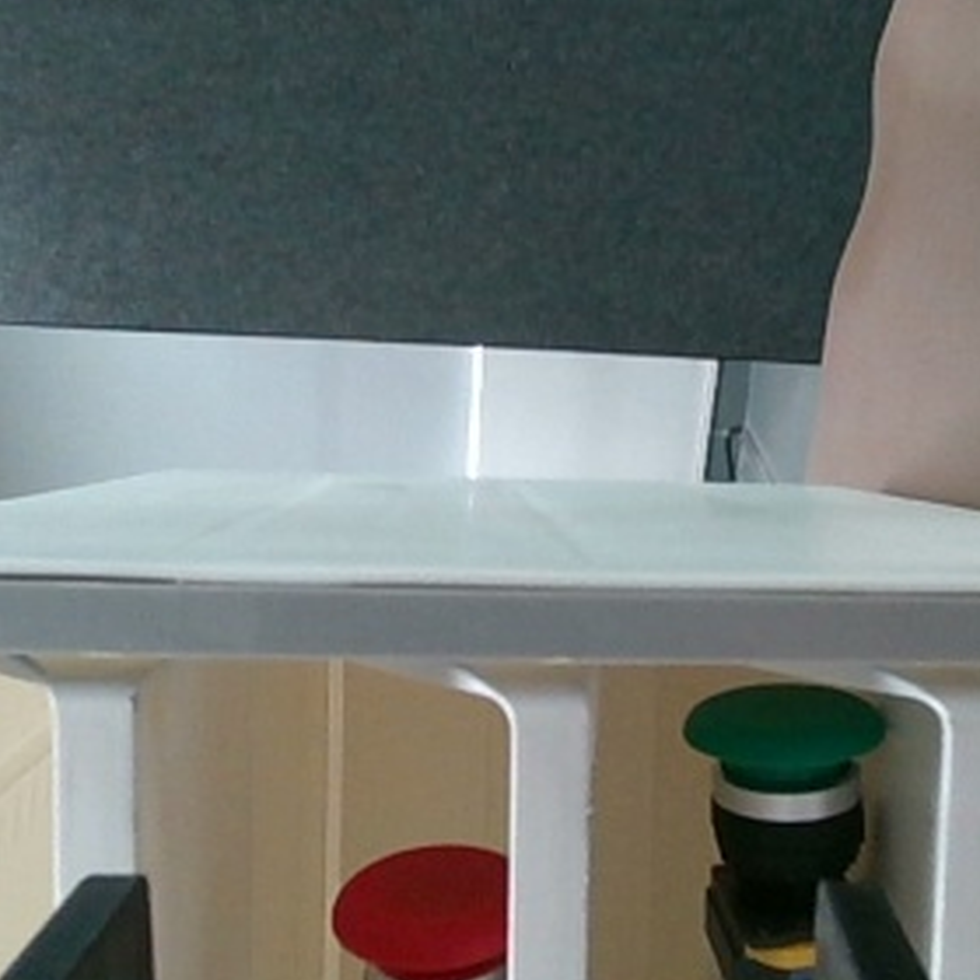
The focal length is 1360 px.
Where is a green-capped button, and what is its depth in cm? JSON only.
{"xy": [782, 740], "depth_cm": 25.2}
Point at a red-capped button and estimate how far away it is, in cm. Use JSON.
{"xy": [425, 908], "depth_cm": 25.0}
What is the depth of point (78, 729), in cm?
19.6
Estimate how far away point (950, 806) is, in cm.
20.8
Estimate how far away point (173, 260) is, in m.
2.588
